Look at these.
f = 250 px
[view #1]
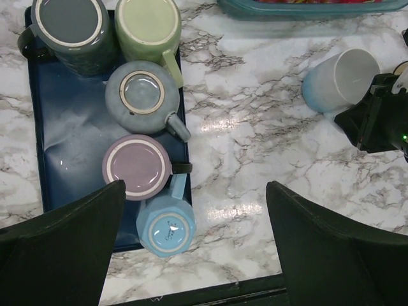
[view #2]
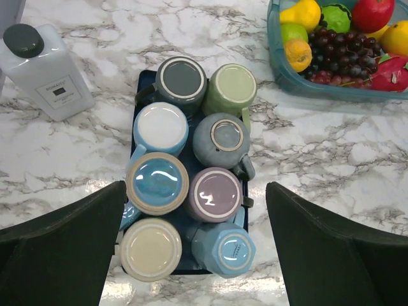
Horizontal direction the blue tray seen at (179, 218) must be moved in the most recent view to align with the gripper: right.
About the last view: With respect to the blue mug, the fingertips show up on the right side of the frame.
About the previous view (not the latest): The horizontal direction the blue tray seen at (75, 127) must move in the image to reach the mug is right.
